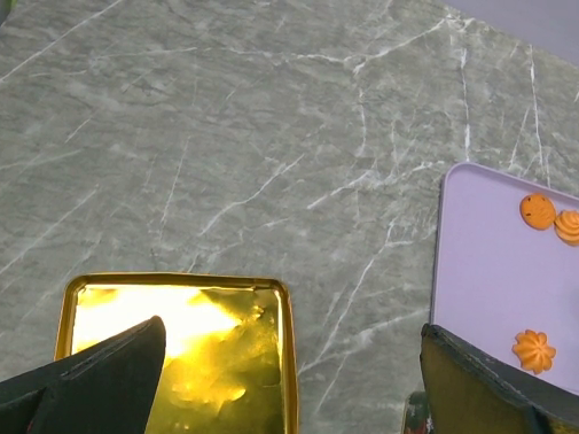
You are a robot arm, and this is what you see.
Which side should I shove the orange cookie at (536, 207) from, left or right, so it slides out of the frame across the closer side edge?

Left.

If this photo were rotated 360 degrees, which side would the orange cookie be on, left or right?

Right.

